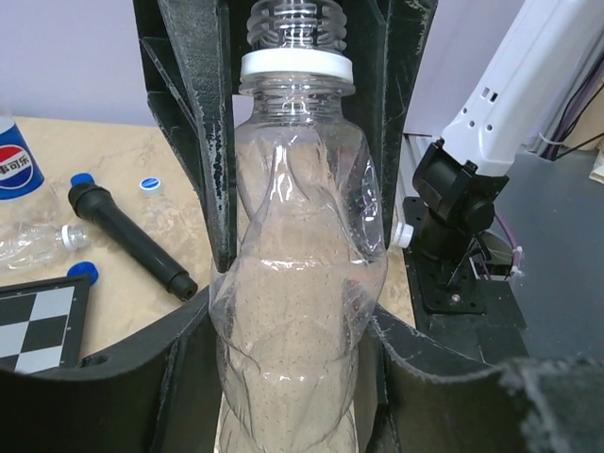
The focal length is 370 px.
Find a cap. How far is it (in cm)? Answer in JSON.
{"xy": [85, 268], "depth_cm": 41.9}
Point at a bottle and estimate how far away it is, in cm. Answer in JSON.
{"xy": [293, 304], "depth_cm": 8.7}
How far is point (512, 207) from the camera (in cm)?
56.2
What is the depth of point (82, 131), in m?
0.650
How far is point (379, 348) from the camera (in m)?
0.082
